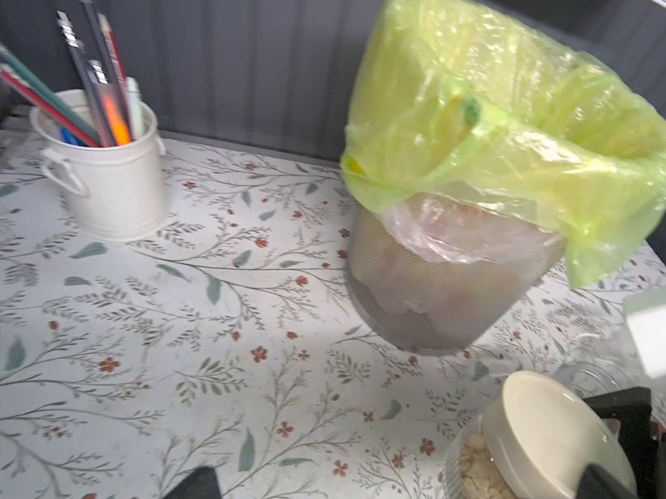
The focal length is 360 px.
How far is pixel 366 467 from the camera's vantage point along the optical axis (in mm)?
333

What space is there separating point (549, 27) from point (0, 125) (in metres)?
0.772

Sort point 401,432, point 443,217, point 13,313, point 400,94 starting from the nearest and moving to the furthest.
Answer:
1. point 400,94
2. point 443,217
3. point 401,432
4. point 13,313

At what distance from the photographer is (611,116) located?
0.326 metres

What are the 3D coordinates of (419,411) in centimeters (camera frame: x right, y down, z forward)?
(9.6, 16.7, 37.7)

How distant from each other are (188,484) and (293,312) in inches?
13.63

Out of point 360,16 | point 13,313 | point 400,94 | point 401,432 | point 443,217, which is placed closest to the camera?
point 400,94

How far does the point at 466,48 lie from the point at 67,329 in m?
0.471

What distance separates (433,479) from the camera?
33.2 cm

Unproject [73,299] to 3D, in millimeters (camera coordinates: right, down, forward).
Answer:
(-245, 48, 400)

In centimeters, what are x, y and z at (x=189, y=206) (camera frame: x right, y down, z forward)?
(-17.6, -4.9, 50.9)

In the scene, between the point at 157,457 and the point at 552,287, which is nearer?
the point at 157,457

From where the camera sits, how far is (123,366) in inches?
14.34

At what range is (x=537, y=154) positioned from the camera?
0.211 m

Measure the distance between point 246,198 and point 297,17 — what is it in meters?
0.239

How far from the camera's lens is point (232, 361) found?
38.3 cm

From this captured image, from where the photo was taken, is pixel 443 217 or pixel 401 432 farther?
pixel 401 432

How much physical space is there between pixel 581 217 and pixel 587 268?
61 mm

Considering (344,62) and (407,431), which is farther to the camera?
(344,62)

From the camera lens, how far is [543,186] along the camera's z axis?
222mm

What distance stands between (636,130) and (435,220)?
0.700 ft

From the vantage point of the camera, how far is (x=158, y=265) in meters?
0.443

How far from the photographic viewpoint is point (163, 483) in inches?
12.09
